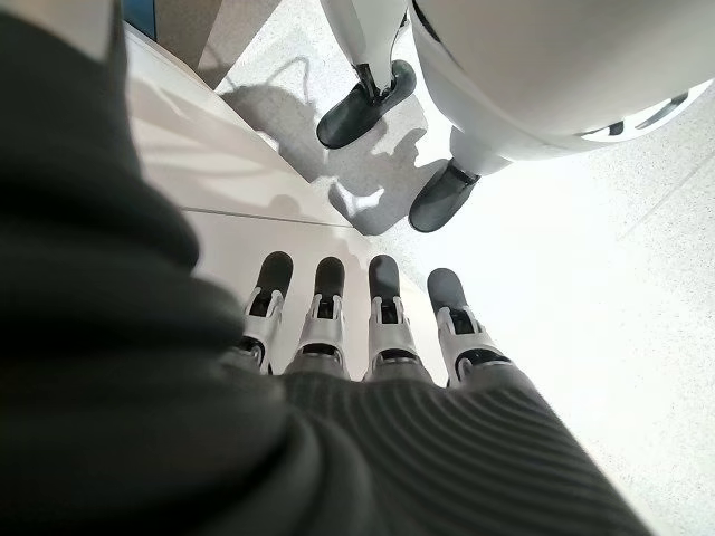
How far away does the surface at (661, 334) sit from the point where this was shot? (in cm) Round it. 48 cm
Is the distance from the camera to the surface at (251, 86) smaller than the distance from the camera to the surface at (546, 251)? No
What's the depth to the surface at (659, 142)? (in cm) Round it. 46 cm
